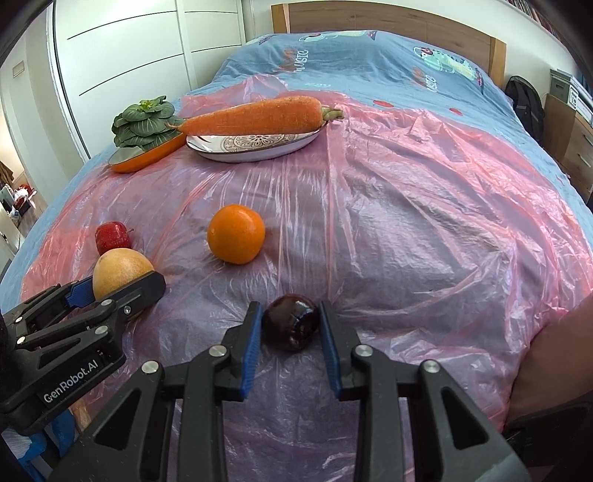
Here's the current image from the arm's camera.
Write the position of the dark plum relative to the camera as x, y, z, in meters, using the axes x right, y down, z forward.
(0.001, 0.035, 0.105)
Roughly where is the pear relative to the camera, in meters? Use x right, y down, z forward for the axes and give x, y, z.
(-0.103, 0.013, 0.113)
